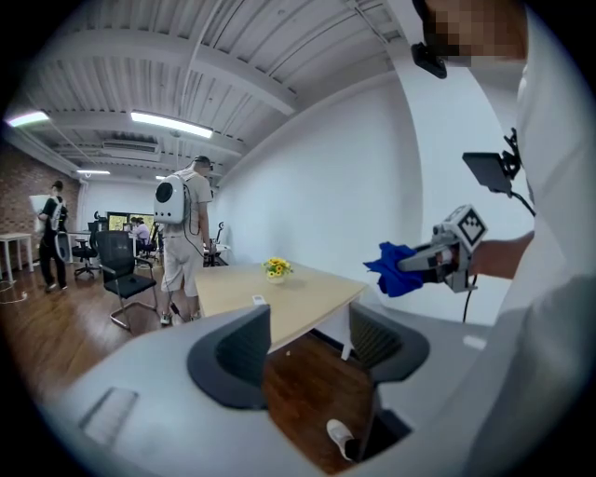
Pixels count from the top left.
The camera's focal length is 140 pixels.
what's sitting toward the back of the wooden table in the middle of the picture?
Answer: a small pot of yellow flowers
Which one is less deep in the scene, the cloth at (394, 266) or pixel (427, 230)?
Answer: the cloth at (394, 266)
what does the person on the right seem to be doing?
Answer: they seem to be wiping or tidying up using a gripper device.
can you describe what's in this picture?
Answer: a fisheye view of an office with a light wooden table holding yellow flowers, a person on the right with a gripper holding a blue cloth, and people wearing backpacks on the left.
